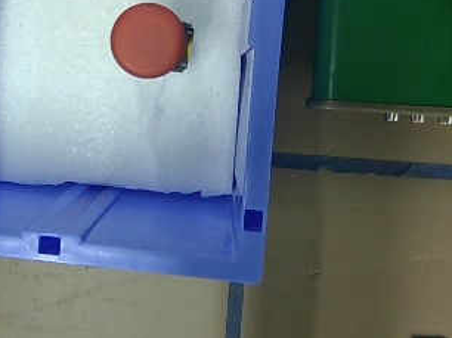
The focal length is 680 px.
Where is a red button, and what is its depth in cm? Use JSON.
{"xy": [148, 34], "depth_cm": 34.3}
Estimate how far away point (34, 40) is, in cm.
42.9
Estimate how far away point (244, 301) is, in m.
0.456
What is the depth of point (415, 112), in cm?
36.8
